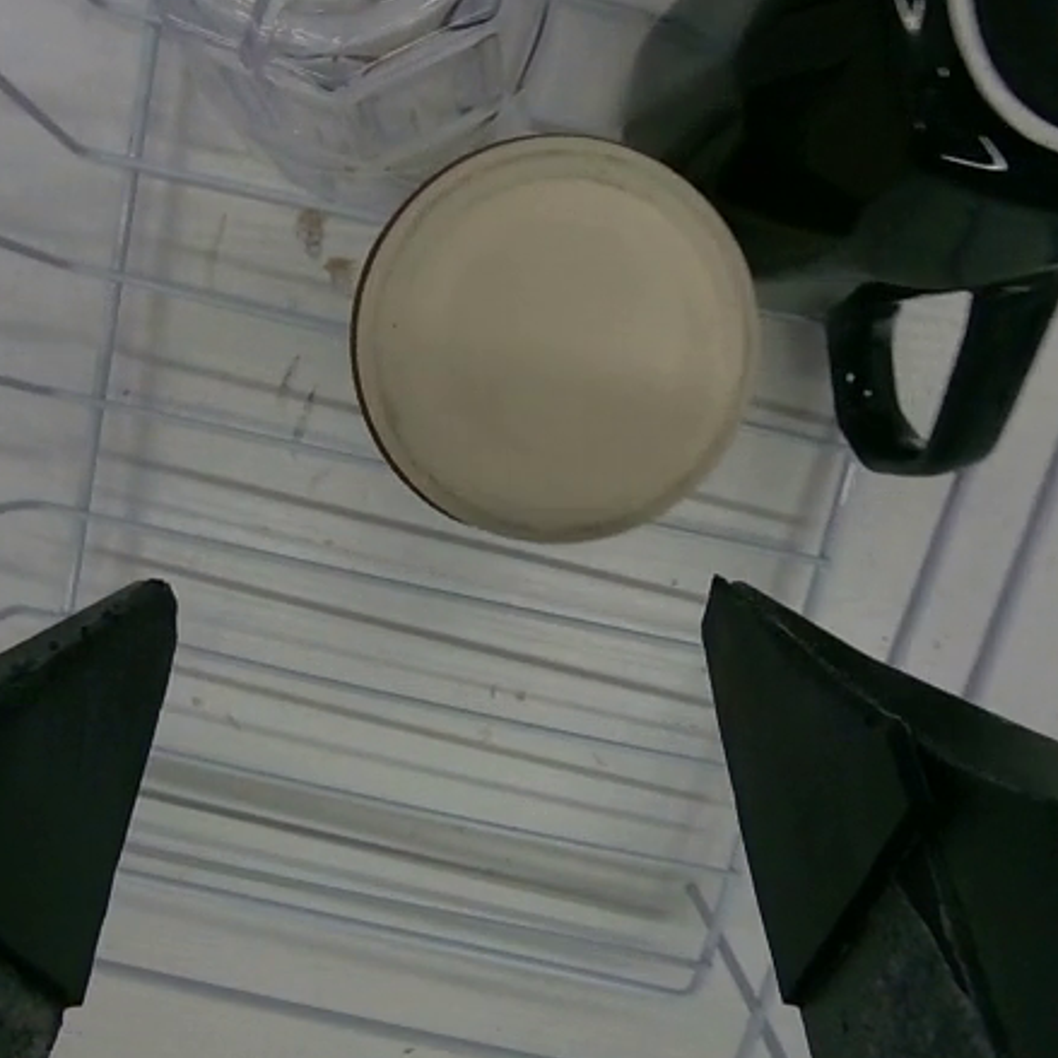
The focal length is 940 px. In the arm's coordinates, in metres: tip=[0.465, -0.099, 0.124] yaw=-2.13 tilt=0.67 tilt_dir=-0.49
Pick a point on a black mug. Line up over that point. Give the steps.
Black mug: at (919, 104)
Spot straight below the gripper: (470, 518)
Offset right in the picture ≈ 0.064 m
Offset up in the picture ≈ 0.079 m
Picture right, in the arm's axes = (cos(yaw), sin(yaw)) = (cos(-2.13), sin(-2.13)) = (-0.531, -0.848)
Picture up, in the arm's axes = (-sin(yaw), cos(yaw)) = (0.848, -0.531)
Move = offset right × picture right + offset up × picture up = 0.064 × (-0.531, -0.848) + 0.079 × (0.848, -0.531) = (0.033, -0.096) m
Target = tip + move = (0.465, -0.099) + (0.033, -0.096) = (0.498, -0.195) m
Length of the move = √(0.033² + (-0.096)²) = 0.102 m
Already lined up (within 0.02 m)? 0.102 ≥ 0.02, so no
